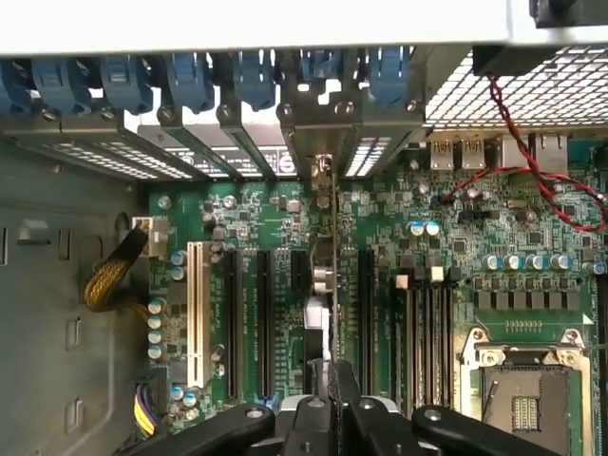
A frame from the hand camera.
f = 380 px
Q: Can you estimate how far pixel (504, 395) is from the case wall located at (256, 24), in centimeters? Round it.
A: 24
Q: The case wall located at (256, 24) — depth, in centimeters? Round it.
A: 8
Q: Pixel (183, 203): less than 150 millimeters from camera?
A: nope
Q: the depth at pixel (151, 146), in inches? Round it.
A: 6
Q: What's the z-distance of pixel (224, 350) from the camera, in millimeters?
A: 232
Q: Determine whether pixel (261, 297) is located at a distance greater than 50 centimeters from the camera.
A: nope
